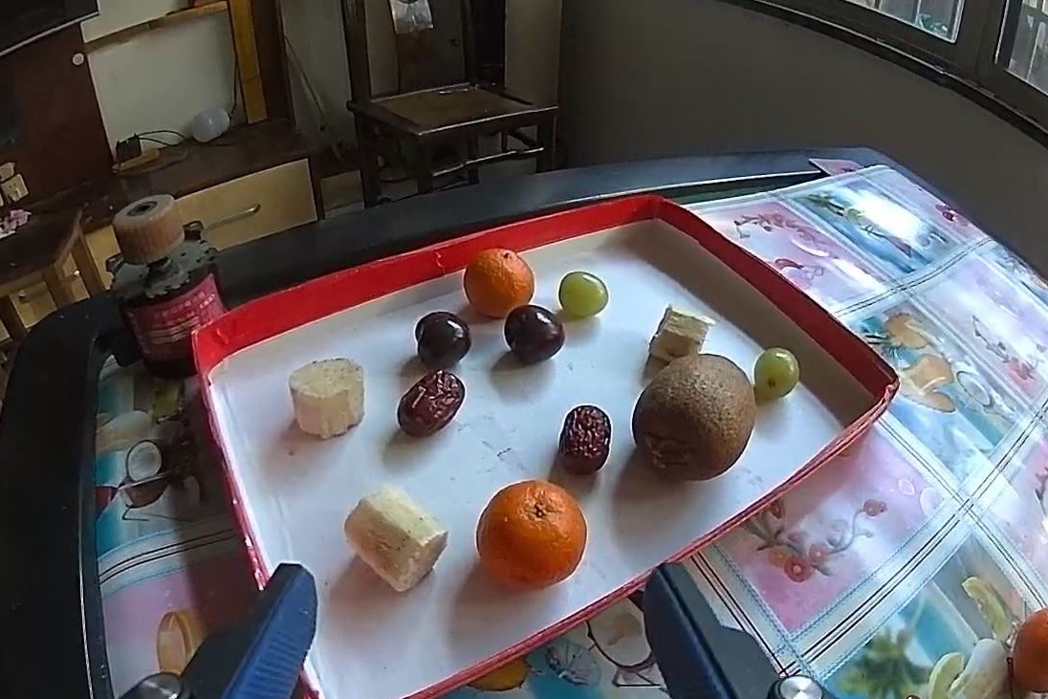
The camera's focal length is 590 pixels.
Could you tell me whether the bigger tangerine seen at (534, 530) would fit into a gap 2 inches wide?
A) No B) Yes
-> B)
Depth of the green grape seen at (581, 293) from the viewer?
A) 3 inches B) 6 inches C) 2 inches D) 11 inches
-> D)
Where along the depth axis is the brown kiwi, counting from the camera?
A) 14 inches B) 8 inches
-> B)
